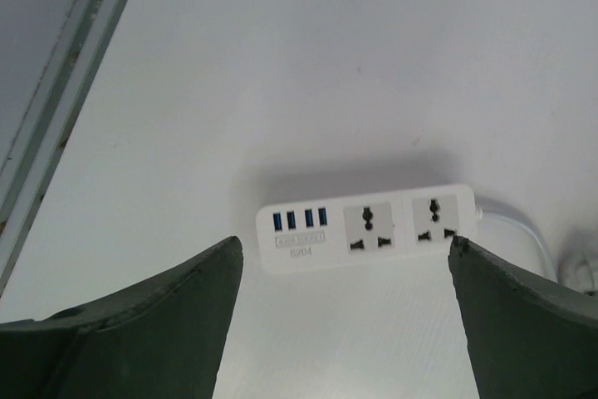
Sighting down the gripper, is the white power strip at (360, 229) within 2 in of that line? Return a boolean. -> false
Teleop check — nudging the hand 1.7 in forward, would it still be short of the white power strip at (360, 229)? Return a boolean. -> true
